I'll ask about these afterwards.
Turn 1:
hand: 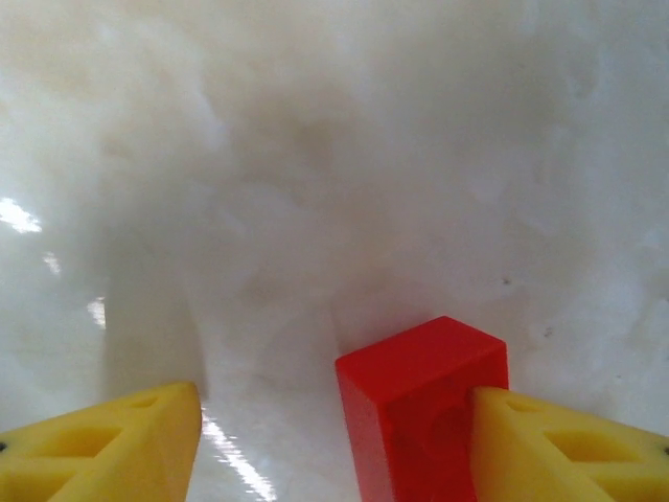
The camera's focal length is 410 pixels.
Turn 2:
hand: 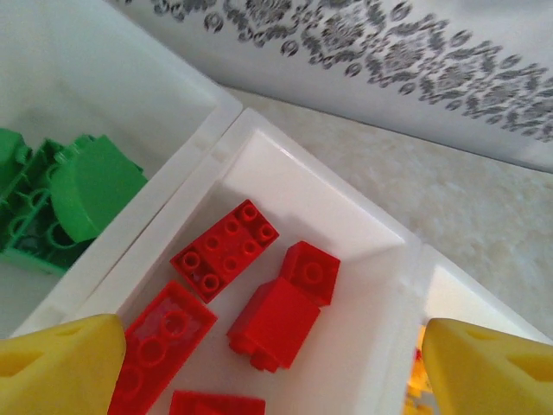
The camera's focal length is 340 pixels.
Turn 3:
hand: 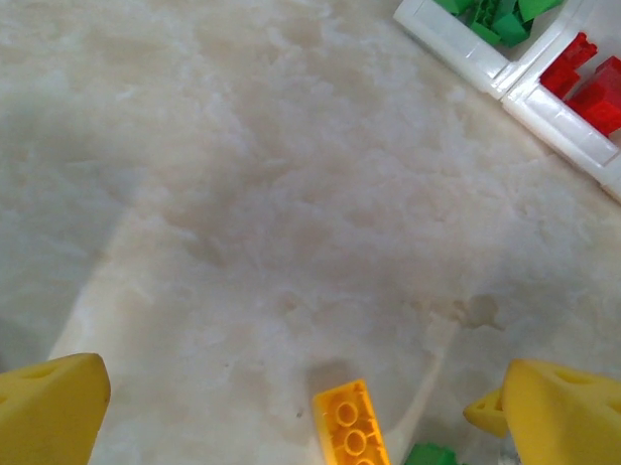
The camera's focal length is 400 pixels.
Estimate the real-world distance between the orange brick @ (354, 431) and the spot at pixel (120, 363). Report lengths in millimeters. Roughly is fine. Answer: 141 mm
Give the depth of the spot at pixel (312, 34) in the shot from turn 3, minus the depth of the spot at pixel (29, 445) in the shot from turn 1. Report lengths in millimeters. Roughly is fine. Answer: 289 mm
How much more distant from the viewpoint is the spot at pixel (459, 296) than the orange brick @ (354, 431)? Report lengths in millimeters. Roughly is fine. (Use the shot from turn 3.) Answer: 74 mm
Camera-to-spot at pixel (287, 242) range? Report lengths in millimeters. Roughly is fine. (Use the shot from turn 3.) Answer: 280 mm
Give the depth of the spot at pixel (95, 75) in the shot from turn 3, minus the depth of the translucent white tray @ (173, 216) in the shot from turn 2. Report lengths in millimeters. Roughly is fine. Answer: 146 mm
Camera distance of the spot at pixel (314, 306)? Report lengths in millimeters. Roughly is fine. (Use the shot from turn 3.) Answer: 270 mm
